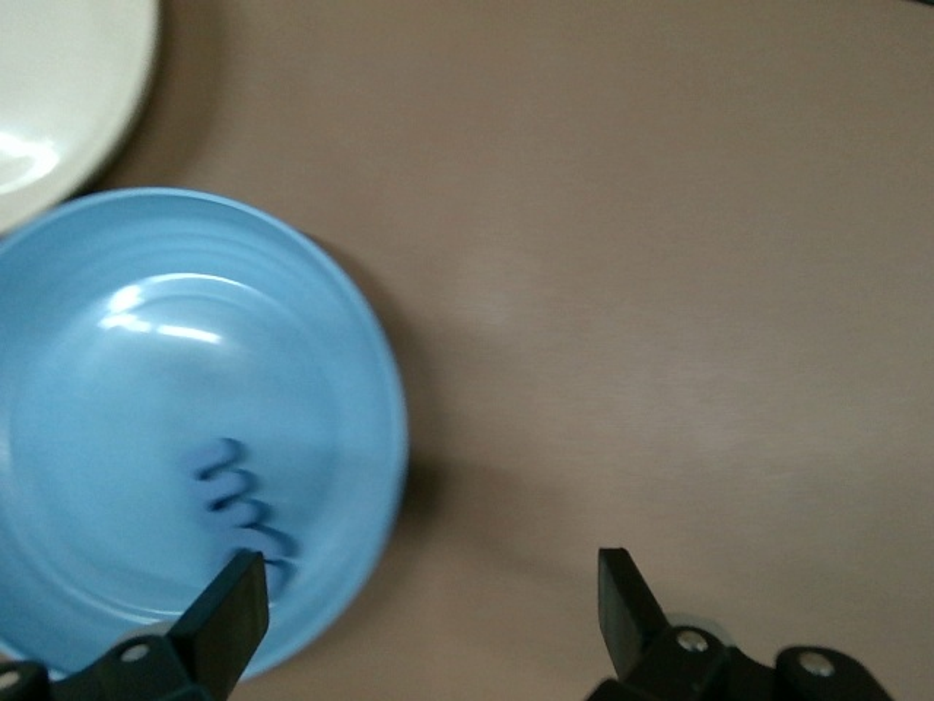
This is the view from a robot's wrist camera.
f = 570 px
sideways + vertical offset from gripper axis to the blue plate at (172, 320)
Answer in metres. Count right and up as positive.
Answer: -0.116, 0.064
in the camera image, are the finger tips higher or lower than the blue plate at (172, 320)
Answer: lower
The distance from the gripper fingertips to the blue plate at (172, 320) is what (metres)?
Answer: 0.158
